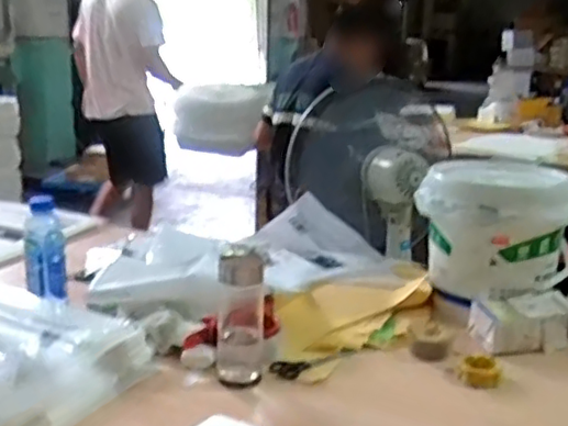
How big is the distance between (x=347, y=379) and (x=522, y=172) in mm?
523

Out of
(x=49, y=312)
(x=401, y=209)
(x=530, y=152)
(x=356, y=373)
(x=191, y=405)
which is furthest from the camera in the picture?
(x=530, y=152)

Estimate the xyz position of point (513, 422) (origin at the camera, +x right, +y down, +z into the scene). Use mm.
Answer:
(301, 274, 911)

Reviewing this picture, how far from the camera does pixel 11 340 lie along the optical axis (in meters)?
0.939

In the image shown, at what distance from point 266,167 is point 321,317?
1.543m

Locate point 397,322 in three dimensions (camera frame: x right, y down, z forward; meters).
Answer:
(0.190, 0.184, 1.164)

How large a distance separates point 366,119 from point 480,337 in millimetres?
1473

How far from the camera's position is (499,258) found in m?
1.139

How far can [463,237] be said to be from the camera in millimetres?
1170

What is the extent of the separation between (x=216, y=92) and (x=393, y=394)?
1.936 meters

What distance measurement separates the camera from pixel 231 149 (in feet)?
9.381

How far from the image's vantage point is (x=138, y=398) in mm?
917

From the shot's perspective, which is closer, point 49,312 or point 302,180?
point 49,312

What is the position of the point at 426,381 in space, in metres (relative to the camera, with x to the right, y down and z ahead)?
(0.206, 0.243, 1.002)

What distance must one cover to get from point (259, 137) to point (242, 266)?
1.758m

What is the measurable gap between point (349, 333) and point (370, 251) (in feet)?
1.399

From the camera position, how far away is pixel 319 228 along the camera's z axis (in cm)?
154.7

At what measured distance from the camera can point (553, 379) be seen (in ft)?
3.343

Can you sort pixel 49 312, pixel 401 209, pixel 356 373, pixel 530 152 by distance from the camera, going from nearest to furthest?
pixel 356 373 < pixel 49 312 < pixel 401 209 < pixel 530 152

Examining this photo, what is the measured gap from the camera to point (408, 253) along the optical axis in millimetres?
1539

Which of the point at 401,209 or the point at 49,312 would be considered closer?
the point at 49,312

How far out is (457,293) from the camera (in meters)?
1.210

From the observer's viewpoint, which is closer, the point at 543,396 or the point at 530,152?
the point at 543,396
